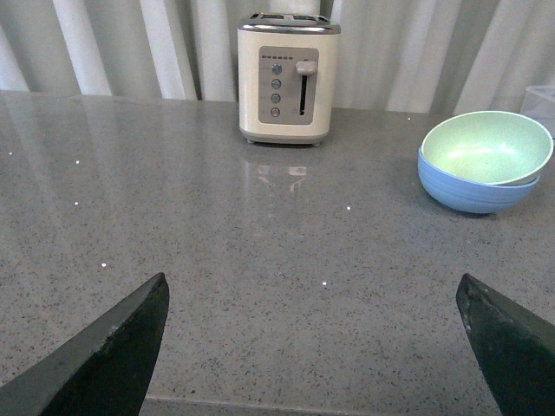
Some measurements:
I'm trying to tell which is farther from the camera, the spot at pixel <297, 192> or the spot at pixel <417, 319>. Answer in a sentence.
The spot at pixel <297, 192>, it's more distant.
I'm trying to tell which is farther from the camera, the spot at pixel <415, 341> or the spot at pixel <356, 24>. Answer in a sentence.
The spot at pixel <356, 24>, it's more distant.
I'm trying to tell which is farther from the camera, the spot at pixel <135, 13> or the spot at pixel <277, 384>. Answer in a sentence.
The spot at pixel <135, 13>, it's more distant.
Say whether the spot at pixel <245, 277> is located less than 150 mm from the camera that shot this. Write 1 for yes and 0 for no.
0
